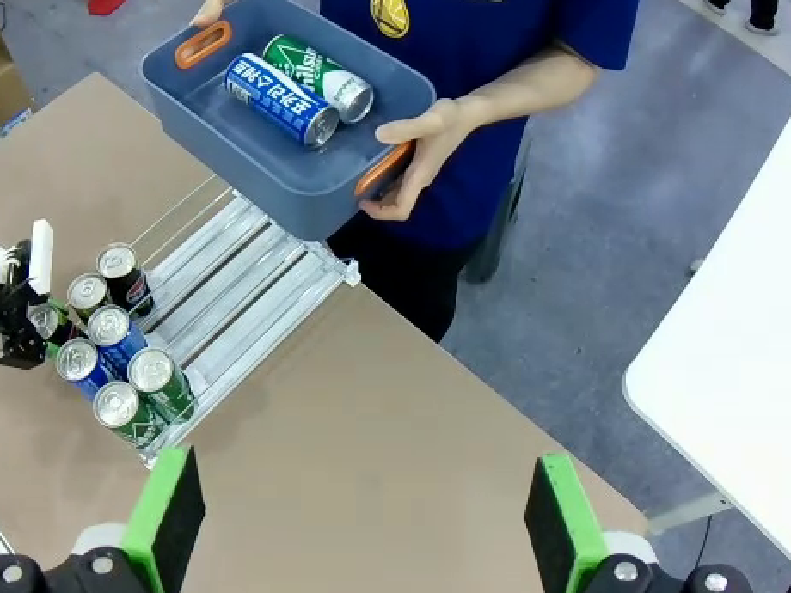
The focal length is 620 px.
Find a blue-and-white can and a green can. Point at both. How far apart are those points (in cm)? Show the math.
Blue-and-white can: pixel (305, 114), depth ≈ 61.1 cm
Green can: pixel (300, 62), depth ≈ 65.1 cm
Offset across the image ≈ 7.4 cm
Depth offset = 65.1 - 61.1 = 4.0 cm
Total distance = √(offset across the image² + depth offset²) = √(7.4² + 4.0²) = 8.4 cm
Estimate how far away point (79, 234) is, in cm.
89.2
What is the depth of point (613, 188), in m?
2.03
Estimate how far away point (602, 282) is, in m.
1.87
